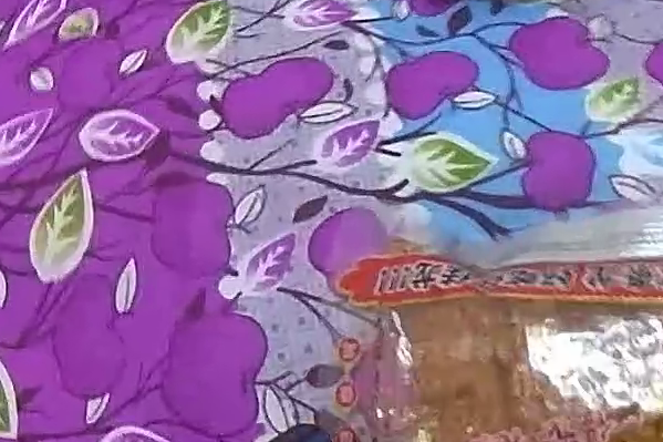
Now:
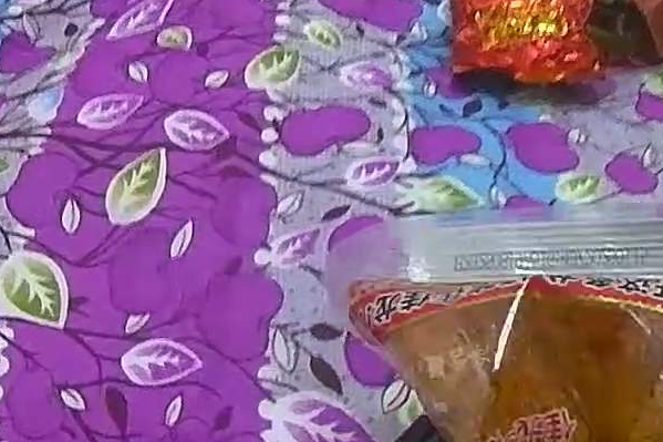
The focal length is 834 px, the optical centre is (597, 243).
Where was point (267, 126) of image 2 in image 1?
[204, 108]
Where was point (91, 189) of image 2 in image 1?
[11, 245]
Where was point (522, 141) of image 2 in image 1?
[531, 51]
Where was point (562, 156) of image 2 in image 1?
[586, 61]
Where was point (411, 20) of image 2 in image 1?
out of view
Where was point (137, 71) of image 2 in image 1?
[41, 78]
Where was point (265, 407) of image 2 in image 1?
out of view
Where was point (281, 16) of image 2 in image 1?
out of view
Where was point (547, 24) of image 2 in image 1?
out of view
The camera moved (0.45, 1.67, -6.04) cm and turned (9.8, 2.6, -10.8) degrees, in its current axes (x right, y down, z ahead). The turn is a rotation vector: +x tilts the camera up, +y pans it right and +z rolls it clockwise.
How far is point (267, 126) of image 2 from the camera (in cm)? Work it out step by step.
Match in image 1: (204, 108)
Lens distortion: too large to triangulate
Estimated depth ≈ 24.5 cm
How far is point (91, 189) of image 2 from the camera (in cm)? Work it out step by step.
Match in image 1: (11, 245)
Lens distortion: too large to triangulate
Estimated depth ≈ 21.7 cm
